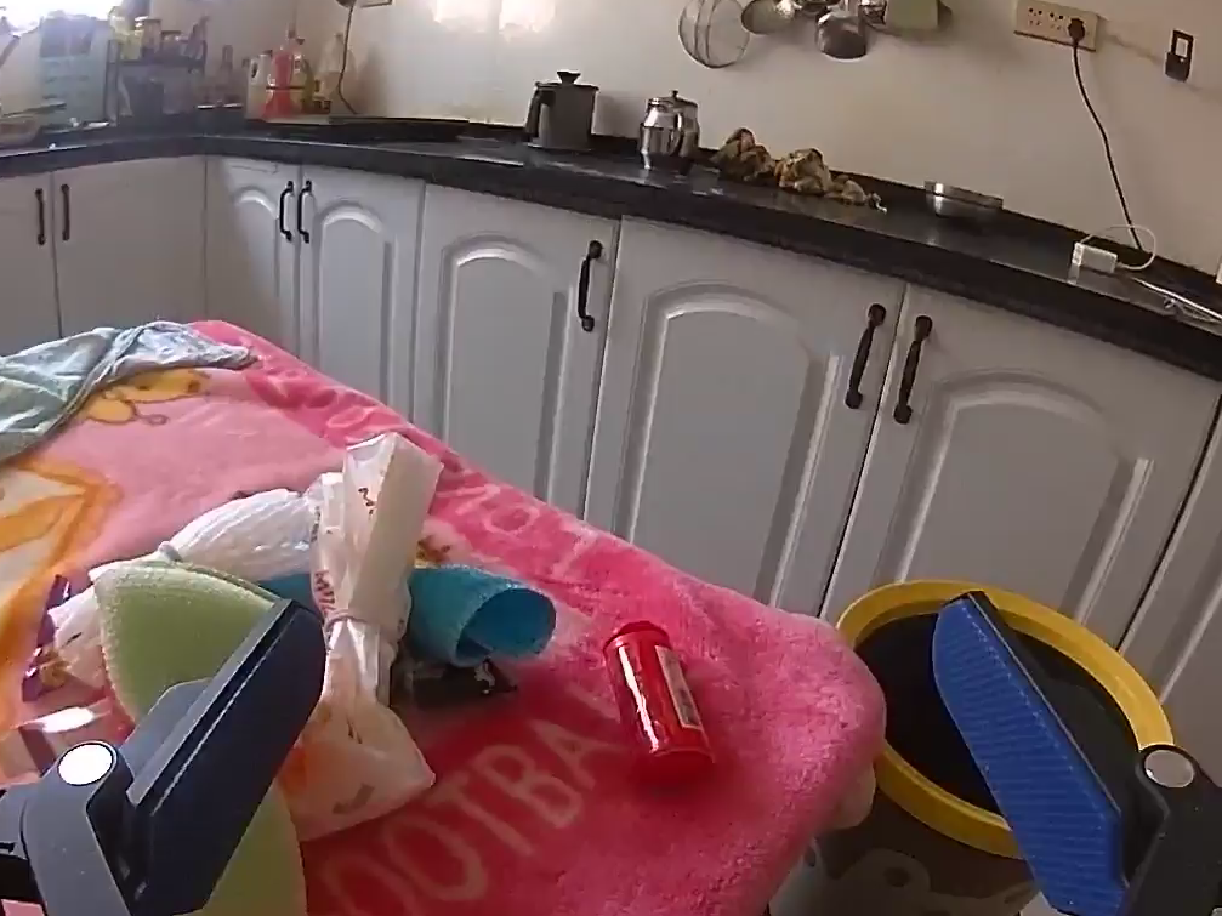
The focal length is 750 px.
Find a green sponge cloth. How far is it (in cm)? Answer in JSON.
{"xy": [185, 609], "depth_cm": 20.0}
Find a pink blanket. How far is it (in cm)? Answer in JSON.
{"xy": [500, 912], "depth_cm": 22.6}
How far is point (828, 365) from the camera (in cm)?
88.2
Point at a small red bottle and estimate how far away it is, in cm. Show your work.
Location: (658, 706)
Edge pixels: (621, 714), (691, 689)
Span in pixels = √((691 − 621)² + (714 − 689)²) = 74 px
Actual span ≈ 3.3 cm
Depth = focal length × actual span ÷ span in pixels = 750 × 3.3 ÷ 74 = 33.4 cm
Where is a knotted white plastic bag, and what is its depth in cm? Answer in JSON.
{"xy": [367, 646], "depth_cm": 27.7}
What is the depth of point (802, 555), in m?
0.965
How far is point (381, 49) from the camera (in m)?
1.945
